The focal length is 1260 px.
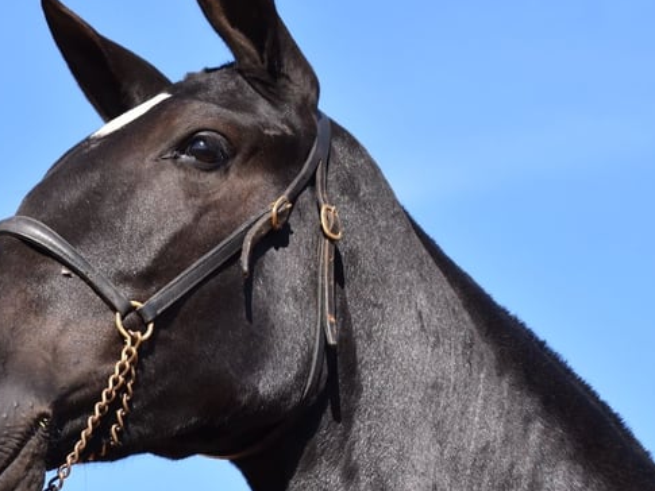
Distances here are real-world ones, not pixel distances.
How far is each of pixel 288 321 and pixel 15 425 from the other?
1274mm

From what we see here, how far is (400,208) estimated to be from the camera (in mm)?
5886

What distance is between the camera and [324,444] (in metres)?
5.41

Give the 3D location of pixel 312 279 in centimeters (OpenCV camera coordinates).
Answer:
(-6, 15, 546)

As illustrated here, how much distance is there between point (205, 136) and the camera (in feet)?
17.6

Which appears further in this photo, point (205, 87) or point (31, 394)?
point (205, 87)

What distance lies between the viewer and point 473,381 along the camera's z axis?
17.9ft

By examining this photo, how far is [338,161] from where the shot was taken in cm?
580

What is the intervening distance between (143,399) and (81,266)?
1.97ft

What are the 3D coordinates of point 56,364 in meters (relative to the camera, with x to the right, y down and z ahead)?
(-1.04, 0.46, 4.79)

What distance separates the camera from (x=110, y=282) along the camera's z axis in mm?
4965

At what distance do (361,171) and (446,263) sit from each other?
0.59m

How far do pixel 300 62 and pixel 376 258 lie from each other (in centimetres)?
98

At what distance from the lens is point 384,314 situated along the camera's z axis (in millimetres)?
5542

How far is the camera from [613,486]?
5.24 metres

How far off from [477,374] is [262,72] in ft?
5.51

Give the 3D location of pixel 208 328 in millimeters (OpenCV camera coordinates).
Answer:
(-492, 344, 5186)

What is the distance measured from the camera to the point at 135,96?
247 inches

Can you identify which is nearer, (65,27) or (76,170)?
(76,170)

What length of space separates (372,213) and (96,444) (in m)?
1.65
